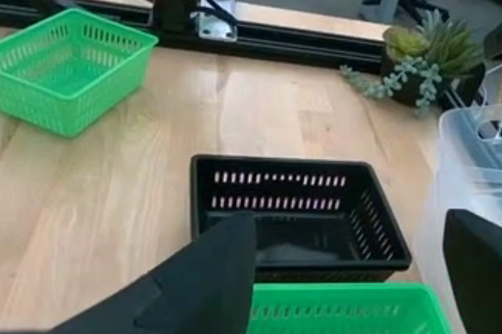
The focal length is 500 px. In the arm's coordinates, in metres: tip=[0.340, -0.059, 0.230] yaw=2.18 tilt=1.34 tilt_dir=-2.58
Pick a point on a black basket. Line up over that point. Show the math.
Black basket: pixel (331, 240)
Going straight down, the gripper lands: below the image
Gap right in the image ~ 0.061 m
Gap up in the image ~ 0.229 m
Image right, in the arm's axes = (cos(yaw), sin(yaw)) = (cos(2.18), sin(2.18)) = (-0.572, 0.820)
Image up, in the arm's axes = (-sin(yaw), cos(yaw)) = (-0.820, -0.572)
Move = gap right * image right + gap up * image up = 0.061 * (-0.572, 0.820) + 0.229 * (-0.820, -0.572) = (-0.223, -0.081) m
Goal = tip + move = (0.340, -0.059) + (-0.223, -0.081) = (0.117, -0.140) m
Length of the move = sqrt((-0.223)**2 + (-0.081)**2) = 0.237 m
Already lined up (within 0.02 m)? 0.237 >= 0.02, so no
